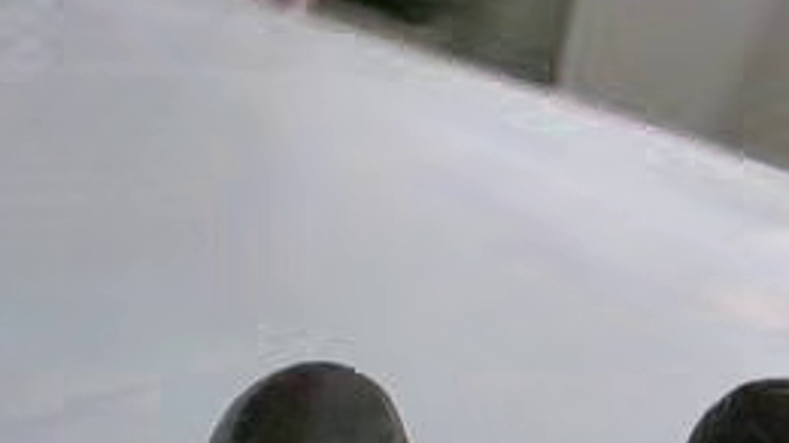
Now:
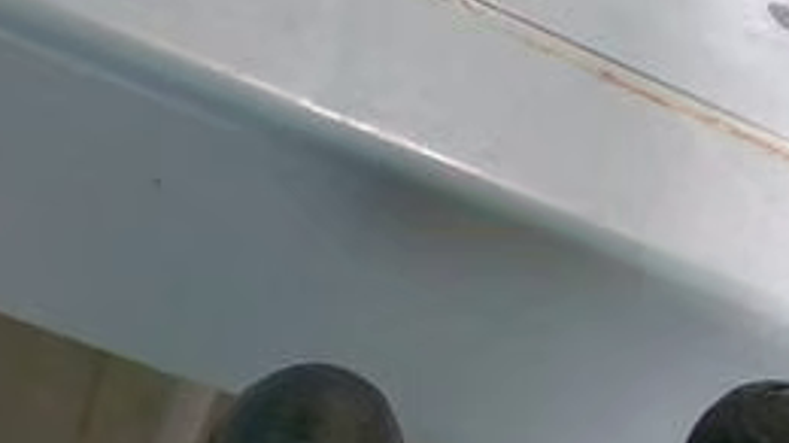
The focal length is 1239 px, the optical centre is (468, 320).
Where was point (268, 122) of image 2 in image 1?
out of view
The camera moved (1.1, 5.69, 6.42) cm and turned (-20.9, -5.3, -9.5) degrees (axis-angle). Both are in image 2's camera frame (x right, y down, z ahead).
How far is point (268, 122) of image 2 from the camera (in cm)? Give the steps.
Match in image 1: out of view, so can't triangulate
Depth by eye ≈ 12.3 cm
